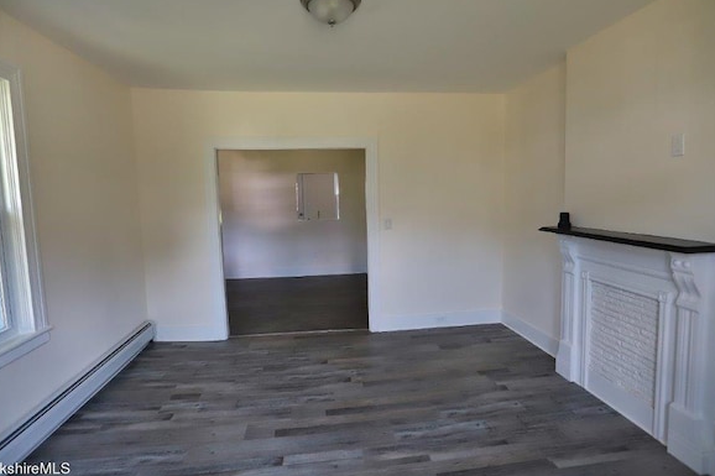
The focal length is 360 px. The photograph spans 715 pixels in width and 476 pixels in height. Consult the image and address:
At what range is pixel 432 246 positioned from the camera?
3.82m

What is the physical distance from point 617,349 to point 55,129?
397cm

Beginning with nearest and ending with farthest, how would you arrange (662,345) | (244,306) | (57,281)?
(662,345) < (57,281) < (244,306)

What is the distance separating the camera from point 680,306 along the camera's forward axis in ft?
6.00

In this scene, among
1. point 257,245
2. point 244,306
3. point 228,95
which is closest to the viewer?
point 228,95

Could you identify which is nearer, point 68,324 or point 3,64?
point 3,64

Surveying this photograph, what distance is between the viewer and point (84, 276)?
2652 mm

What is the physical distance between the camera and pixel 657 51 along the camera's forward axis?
1.91m

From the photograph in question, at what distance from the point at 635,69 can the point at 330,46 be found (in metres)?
1.89

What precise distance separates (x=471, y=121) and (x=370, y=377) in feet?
8.90

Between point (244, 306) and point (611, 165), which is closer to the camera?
point (611, 165)

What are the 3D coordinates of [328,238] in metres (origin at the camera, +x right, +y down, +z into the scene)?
(-0.56, -0.01, 7.00)

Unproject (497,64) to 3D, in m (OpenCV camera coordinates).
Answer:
(1.13, -1.40, 2.81)

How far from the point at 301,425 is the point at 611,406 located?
2.04 meters

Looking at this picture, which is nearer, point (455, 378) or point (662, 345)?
point (662, 345)

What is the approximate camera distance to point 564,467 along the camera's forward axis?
1.87 metres

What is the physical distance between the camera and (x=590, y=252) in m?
2.44

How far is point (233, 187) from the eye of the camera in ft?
22.1

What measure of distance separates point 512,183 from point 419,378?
2156 mm

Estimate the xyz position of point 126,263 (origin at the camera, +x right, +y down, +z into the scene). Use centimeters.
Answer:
(-205, 23, 324)

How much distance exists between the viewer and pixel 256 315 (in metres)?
4.51

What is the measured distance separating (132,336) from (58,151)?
1.68 m

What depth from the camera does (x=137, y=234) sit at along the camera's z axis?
3468 mm
